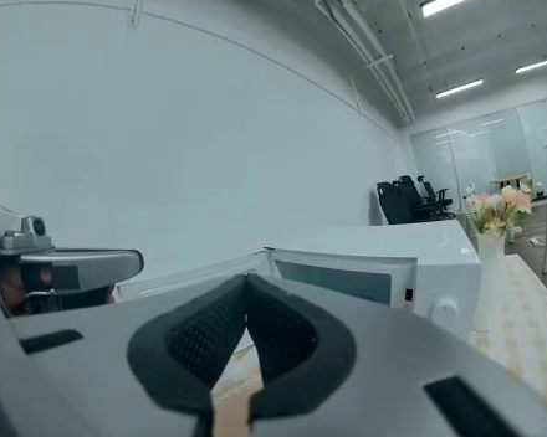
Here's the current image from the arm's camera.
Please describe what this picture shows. A dark gripper is in front of a white microwave with its door open, with a vase of flowers on a checkered cloth to the right and black office chairs in the background.
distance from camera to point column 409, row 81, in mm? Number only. 3308
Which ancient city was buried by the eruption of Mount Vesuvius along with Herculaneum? Pompeii
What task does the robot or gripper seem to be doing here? Possibly operating a microwave
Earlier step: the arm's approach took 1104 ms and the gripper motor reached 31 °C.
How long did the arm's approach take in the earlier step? The arm's approach took 1104 ms.
